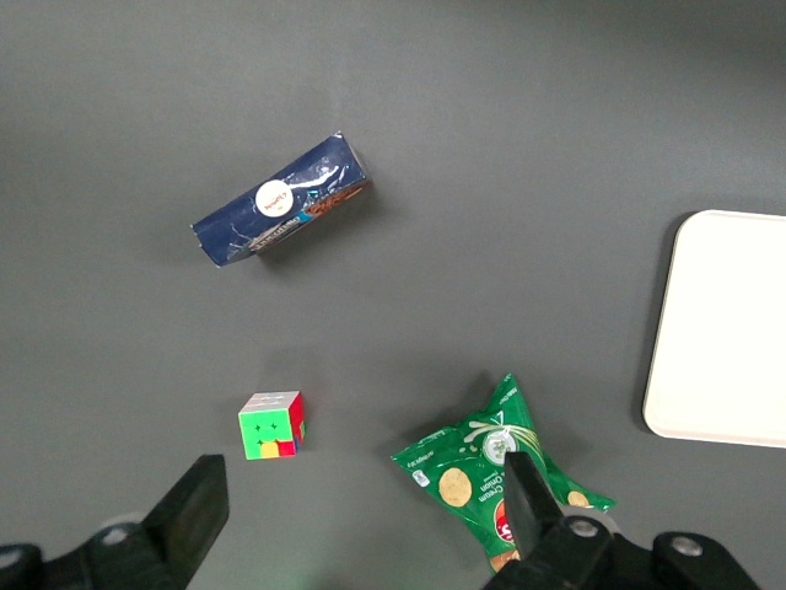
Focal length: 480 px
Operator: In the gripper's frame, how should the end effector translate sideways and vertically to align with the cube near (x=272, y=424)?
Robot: Left 10.6 cm and down 11.4 cm.
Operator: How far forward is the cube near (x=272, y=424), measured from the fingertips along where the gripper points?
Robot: 28.0 cm.
